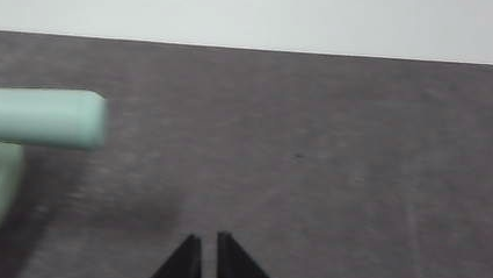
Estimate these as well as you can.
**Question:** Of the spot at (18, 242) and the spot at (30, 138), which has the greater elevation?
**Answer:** The spot at (30, 138).

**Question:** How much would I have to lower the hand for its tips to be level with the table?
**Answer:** 14.9 cm.

